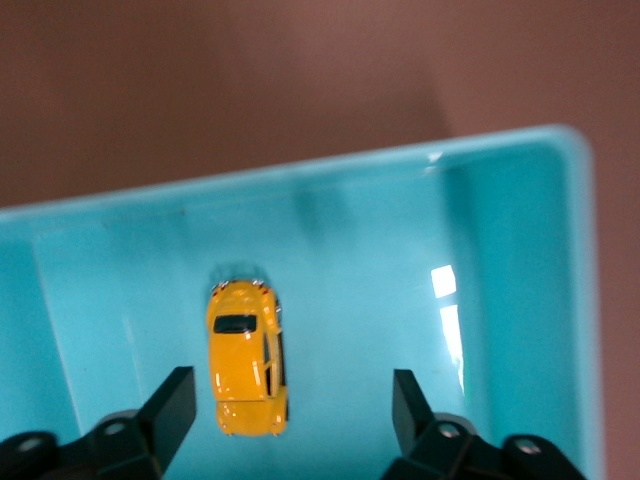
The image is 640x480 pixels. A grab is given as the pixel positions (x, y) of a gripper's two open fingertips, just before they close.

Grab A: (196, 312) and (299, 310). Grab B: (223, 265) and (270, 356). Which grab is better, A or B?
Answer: A

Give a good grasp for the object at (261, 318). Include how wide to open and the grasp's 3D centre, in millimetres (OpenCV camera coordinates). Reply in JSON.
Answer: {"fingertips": [[206, 355], [297, 353]], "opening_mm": 61, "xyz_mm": [-47, 75, 258]}

